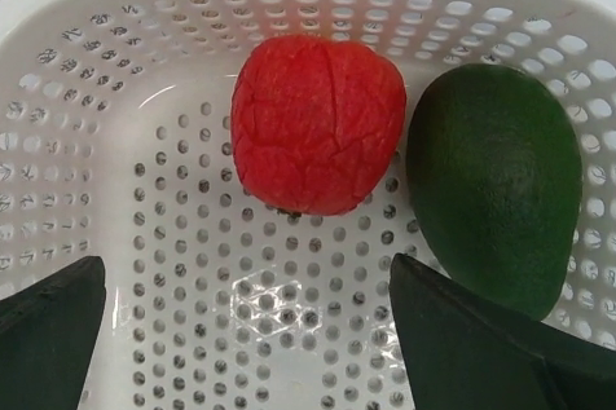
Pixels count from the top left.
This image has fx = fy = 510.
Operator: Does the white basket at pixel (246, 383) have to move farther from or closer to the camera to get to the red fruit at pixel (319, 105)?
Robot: closer
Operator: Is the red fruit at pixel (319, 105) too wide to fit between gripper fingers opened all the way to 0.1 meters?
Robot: no
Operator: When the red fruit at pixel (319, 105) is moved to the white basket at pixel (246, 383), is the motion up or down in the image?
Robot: down
